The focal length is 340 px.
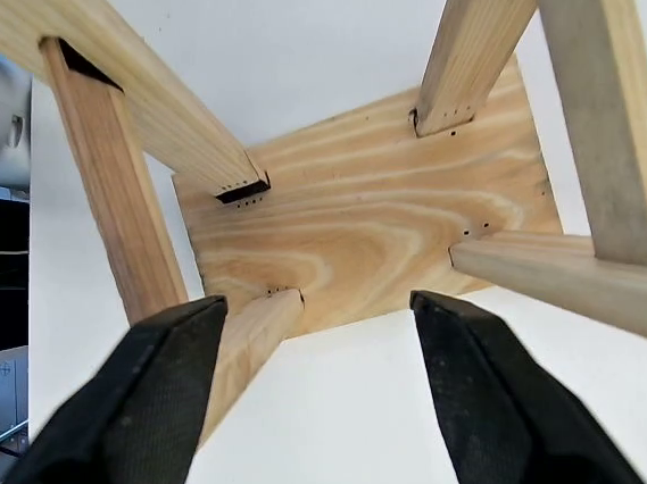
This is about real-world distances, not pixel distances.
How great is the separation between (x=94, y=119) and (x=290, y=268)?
0.122 meters

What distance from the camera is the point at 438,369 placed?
0.265 feet

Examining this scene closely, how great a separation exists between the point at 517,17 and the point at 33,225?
34.4 cm

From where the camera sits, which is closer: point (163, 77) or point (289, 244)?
point (163, 77)

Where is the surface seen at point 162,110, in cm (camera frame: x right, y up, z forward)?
(-5.7, 4.6, 12.7)

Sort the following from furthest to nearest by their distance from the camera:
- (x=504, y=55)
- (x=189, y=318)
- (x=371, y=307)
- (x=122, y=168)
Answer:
(x=371, y=307) → (x=504, y=55) → (x=122, y=168) → (x=189, y=318)

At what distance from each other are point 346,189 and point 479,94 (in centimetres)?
7.9

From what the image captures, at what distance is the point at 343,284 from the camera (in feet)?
0.647

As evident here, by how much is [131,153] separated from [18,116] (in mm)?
262

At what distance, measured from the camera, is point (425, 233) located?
0.192 metres

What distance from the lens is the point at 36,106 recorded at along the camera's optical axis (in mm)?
288

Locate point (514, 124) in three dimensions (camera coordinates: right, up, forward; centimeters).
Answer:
(10.3, 6.3, 18.9)

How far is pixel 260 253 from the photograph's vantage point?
0.207 metres

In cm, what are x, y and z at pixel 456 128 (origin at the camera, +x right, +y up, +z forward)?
(7.3, 6.2, 19.4)

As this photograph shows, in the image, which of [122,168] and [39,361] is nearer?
[122,168]

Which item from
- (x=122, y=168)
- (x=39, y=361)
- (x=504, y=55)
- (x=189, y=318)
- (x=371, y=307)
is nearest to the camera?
(x=189, y=318)

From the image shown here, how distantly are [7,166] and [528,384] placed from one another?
0.375m

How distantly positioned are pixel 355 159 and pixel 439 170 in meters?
0.047

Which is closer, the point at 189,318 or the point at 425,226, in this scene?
the point at 189,318

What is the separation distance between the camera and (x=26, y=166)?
0.288 metres

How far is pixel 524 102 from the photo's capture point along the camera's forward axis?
0.190 metres

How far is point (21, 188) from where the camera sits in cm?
29.6

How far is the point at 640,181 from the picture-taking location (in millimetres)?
84
